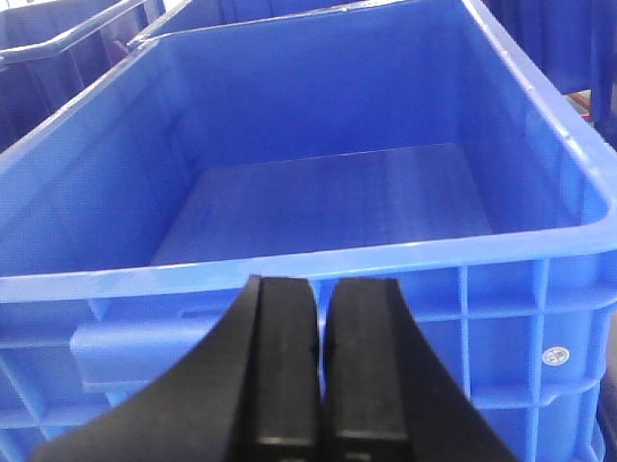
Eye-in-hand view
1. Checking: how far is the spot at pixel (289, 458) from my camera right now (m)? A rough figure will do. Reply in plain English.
The camera is separated from the spot at pixel (289, 458) by 0.08 m.
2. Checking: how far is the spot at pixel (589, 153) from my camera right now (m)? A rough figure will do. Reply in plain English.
The camera is separated from the spot at pixel (589, 153) by 0.24 m.
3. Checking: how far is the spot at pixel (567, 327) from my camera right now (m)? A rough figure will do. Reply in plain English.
The camera is separated from the spot at pixel (567, 327) by 0.21 m.
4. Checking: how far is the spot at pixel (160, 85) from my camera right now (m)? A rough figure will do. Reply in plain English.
The camera is separated from the spot at pixel (160, 85) by 0.54 m.
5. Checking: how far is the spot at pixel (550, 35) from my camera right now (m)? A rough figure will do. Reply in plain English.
The camera is separated from the spot at pixel (550, 35) by 0.66 m.
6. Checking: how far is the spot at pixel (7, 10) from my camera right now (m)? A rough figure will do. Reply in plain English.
The camera is separated from the spot at pixel (7, 10) by 0.93 m.
